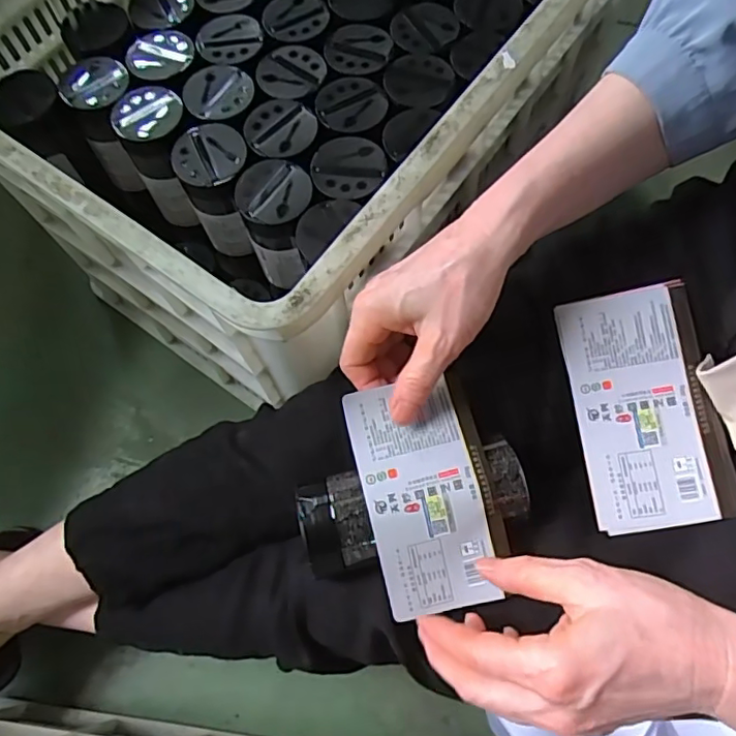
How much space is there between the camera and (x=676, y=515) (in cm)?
38.1

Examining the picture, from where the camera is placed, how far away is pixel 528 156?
1.164 feet

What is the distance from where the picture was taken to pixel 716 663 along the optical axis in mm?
274

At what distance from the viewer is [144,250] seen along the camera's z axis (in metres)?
0.384

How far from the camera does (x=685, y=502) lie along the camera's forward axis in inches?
14.95

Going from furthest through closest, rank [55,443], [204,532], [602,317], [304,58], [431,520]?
[55,443] → [304,58] → [204,532] → [602,317] → [431,520]

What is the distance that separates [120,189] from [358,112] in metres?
0.271

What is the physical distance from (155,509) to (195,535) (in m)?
0.038

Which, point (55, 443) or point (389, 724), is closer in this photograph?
point (389, 724)

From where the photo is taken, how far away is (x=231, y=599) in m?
0.461

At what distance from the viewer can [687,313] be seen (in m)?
0.398

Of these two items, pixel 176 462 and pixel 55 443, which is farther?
pixel 55 443

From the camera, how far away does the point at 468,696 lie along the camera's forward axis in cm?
31.4

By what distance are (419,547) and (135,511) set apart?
0.755 feet

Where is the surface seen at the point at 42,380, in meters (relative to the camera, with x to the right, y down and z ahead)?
(-0.404, 0.016, 0.736)

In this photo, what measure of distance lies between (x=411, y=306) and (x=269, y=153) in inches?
8.92

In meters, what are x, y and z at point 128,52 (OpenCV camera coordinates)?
(-0.211, -0.278, 0.522)

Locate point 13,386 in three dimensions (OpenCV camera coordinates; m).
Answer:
(-0.437, 0.022, 0.731)

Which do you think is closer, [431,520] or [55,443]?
[431,520]

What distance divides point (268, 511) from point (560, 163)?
1.005 feet

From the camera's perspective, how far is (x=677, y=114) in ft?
1.136

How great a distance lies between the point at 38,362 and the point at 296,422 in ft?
1.589

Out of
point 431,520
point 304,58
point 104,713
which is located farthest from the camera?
point 104,713
